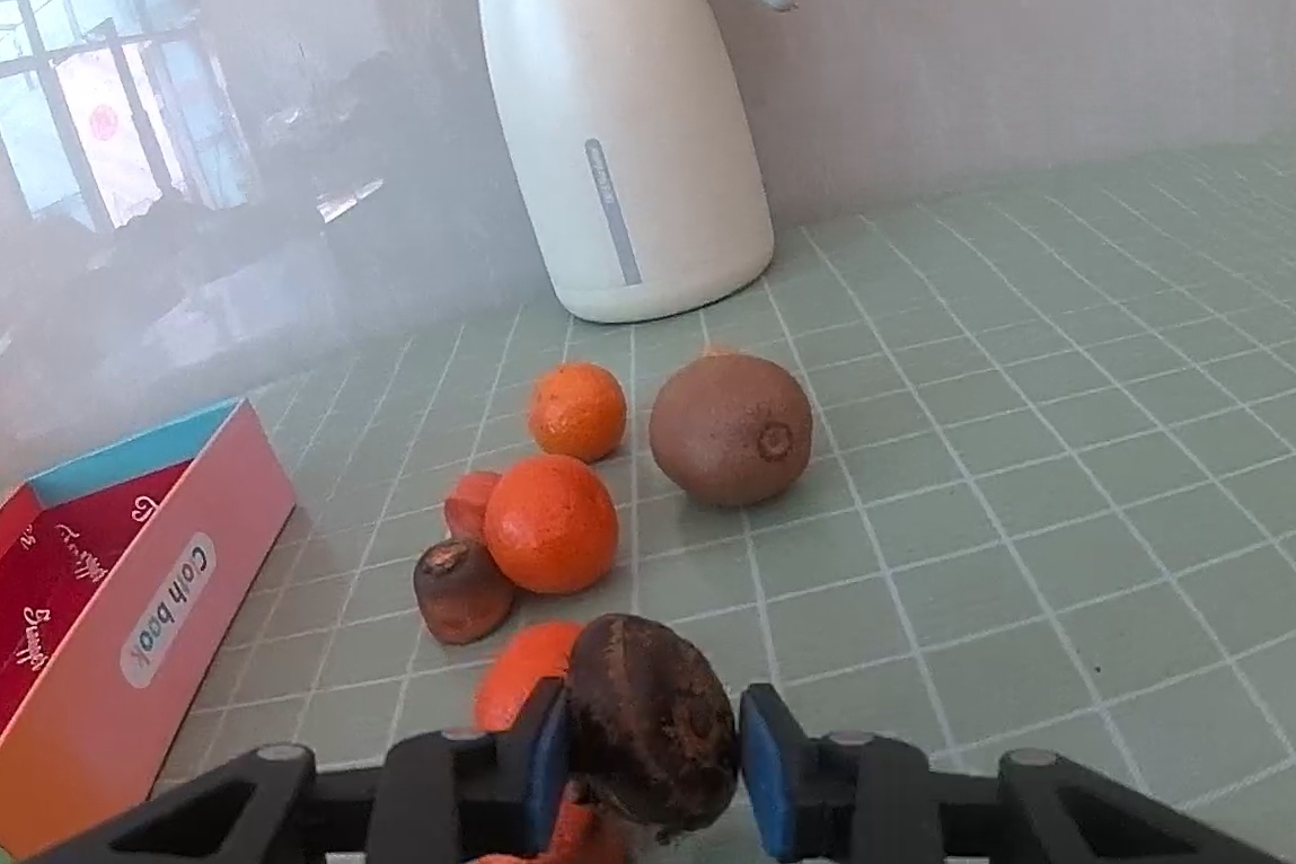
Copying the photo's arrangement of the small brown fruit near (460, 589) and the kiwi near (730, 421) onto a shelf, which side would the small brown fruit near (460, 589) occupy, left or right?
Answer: Left
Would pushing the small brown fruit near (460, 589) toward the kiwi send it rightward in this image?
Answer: Yes
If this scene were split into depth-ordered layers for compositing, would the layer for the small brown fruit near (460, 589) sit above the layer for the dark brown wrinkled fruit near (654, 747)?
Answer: No
